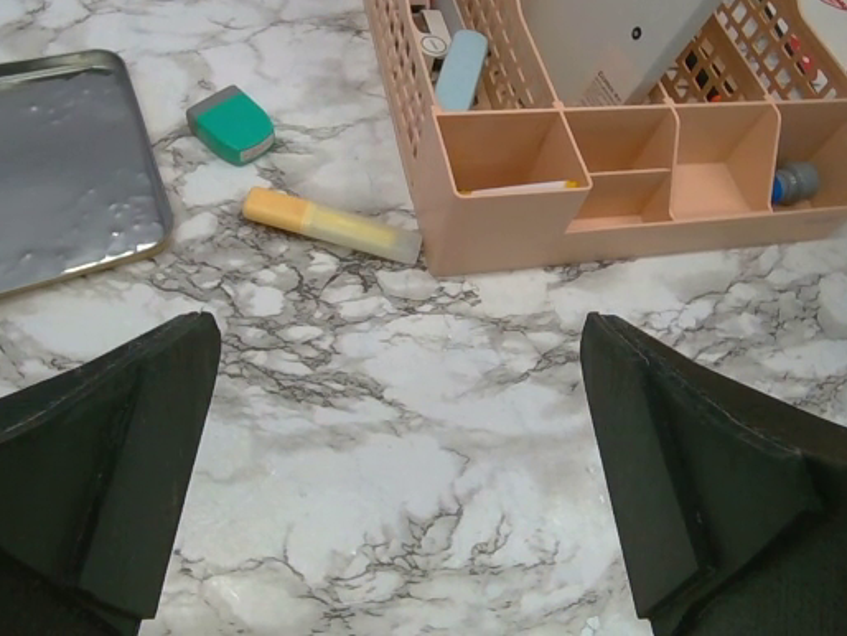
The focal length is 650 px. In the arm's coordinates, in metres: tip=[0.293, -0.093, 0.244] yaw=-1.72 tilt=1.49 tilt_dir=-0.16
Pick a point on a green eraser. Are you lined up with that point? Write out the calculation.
Green eraser: at (233, 126)
Spot straight below the gripper: (341, 537)
Error right in the image ≈ -0.096 m
Error up in the image ≈ 0.258 m
Image right, in the arm's axes = (cos(yaw), sin(yaw)) = (cos(-1.72), sin(-1.72)) = (-0.149, -0.989)
Image up, in the arm's axes = (-sin(yaw), cos(yaw)) = (0.989, -0.149)
Move = error right * image right + error up * image up = -0.096 * (-0.149, -0.989) + 0.258 * (0.989, -0.149) = (0.269, 0.057) m
Goal = tip + move = (0.293, -0.093) + (0.269, 0.057) = (0.562, -0.036) m
Length of the move = sqrt(0.269^2 + 0.057^2) = 0.275 m
Lined up (within 0.02 m)? 0.275 >= 0.02, so no
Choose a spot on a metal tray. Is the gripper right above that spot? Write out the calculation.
Metal tray: at (28, 183)
Spot straight below the gripper: (341, 537)
Error right in the image ≈ -0.220 m
Error up in the image ≈ 0.205 m
Image right, in the arm's axes = (cos(yaw), sin(yaw)) = (cos(-1.72), sin(-1.72)) = (-0.149, -0.989)
Image up, in the arm's axes = (-sin(yaw), cos(yaw)) = (0.989, -0.149)
Move = error right * image right + error up * image up = -0.220 * (-0.149, -0.989) + 0.205 * (0.989, -0.149) = (0.236, 0.187) m
Goal = tip + move = (0.293, -0.093) + (0.236, 0.187) = (0.529, 0.094) m
Length of the move = sqrt(0.236^2 + 0.187^2) = 0.301 m
Lined up (within 0.02 m)? 0.301 >= 0.02, so no
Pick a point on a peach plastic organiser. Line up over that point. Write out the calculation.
Peach plastic organiser: at (706, 175)
Spot straight below the gripper: (341, 537)
Error right in the image ≈ 0.250 m
Error up in the image ≈ 0.253 m
Image right, in the arm's axes = (cos(yaw), sin(yaw)) = (cos(-1.72), sin(-1.72)) = (-0.149, -0.989)
Image up, in the arm's axes = (-sin(yaw), cos(yaw)) = (0.989, -0.149)
Move = error right * image right + error up * image up = 0.250 * (-0.149, -0.989) + 0.253 * (0.989, -0.149) = (0.213, -0.285) m
Goal = tip + move = (0.293, -0.093) + (0.213, -0.285) = (0.506, -0.378) m
Length of the move = sqrt(0.213^2 + (-0.285)^2) = 0.356 m
Lined up before the move (within 0.02 m)? 0.356 >= 0.02, so no
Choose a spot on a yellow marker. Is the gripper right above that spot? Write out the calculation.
Yellow marker: at (284, 211)
Spot straight below the gripper: (341, 537)
Error right in the image ≈ -0.053 m
Error up in the image ≈ 0.190 m
Image right, in the arm's axes = (cos(yaw), sin(yaw)) = (cos(-1.72), sin(-1.72)) = (-0.149, -0.989)
Image up, in the arm's axes = (-sin(yaw), cos(yaw)) = (0.989, -0.149)
Move = error right * image right + error up * image up = -0.053 * (-0.149, -0.989) + 0.190 * (0.989, -0.149) = (0.196, 0.024) m
Goal = tip + move = (0.293, -0.093) + (0.196, 0.024) = (0.489, -0.069) m
Length of the move = sqrt(0.196^2 + 0.024^2) = 0.197 m
Lined up (within 0.02 m)? 0.197 >= 0.02, so no
